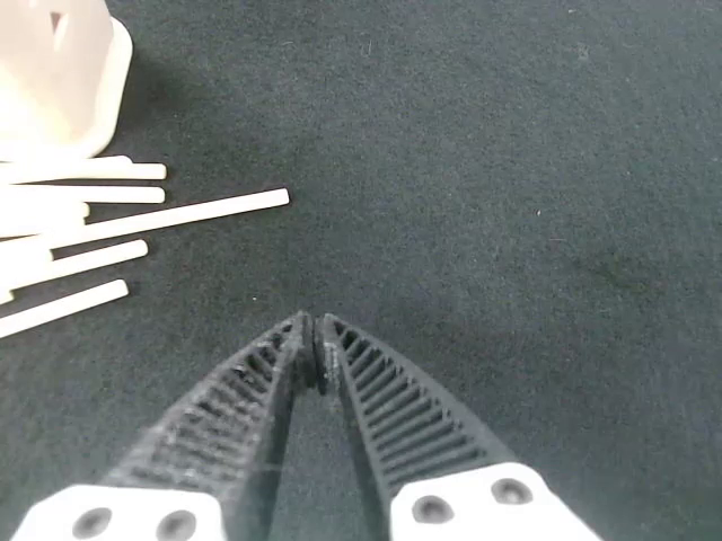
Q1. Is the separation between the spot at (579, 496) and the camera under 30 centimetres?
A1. yes

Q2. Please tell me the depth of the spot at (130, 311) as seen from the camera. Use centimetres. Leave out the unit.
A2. 17.0

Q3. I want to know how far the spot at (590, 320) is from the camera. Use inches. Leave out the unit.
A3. 7.4

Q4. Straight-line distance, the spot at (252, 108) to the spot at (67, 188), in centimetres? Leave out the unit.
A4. 7.3

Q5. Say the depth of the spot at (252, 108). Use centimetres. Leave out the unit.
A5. 20.4

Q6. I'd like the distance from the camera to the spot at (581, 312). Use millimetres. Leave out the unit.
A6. 188

